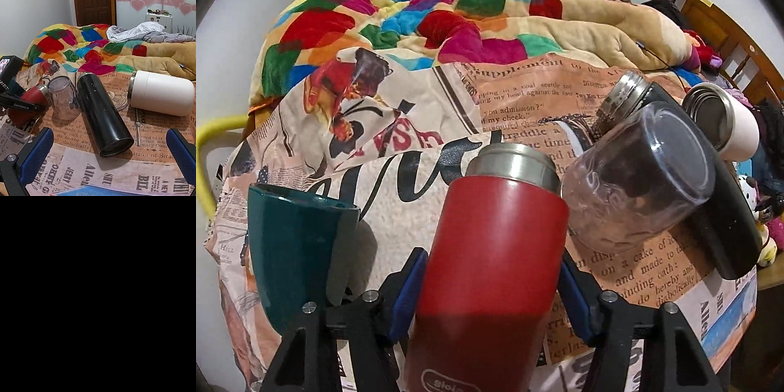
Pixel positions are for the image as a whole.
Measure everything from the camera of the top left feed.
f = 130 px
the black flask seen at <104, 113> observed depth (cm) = 23.3
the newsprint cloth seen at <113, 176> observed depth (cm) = 20.5
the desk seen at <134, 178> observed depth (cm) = 19.5
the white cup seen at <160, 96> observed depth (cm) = 23.8
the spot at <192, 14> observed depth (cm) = 134.4
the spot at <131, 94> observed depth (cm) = 26.7
